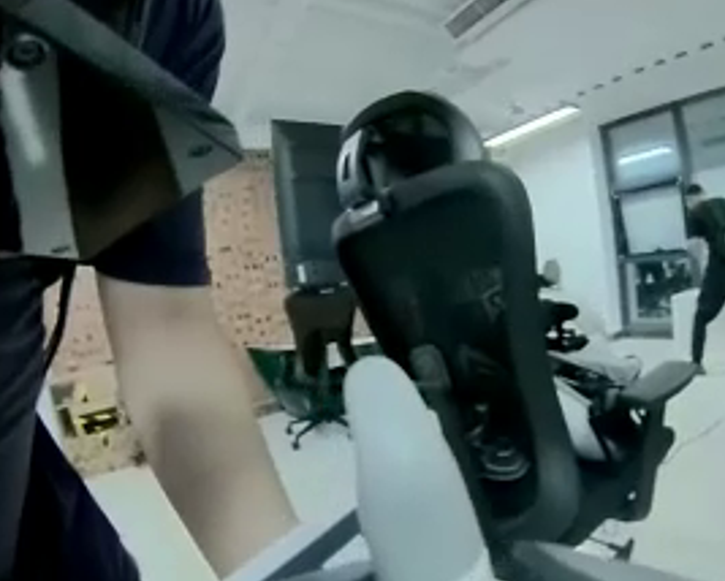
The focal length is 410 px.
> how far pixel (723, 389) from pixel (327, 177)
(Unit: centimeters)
around 276 cm
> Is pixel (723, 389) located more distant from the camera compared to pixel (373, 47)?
no
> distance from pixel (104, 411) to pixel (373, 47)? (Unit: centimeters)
around 344 cm
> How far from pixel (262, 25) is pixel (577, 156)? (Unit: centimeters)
around 352 cm
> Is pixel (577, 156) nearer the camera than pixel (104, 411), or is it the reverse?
pixel (104, 411)
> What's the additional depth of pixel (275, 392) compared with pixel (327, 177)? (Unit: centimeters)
around 171 cm
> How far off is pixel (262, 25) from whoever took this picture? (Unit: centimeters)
around 276 cm
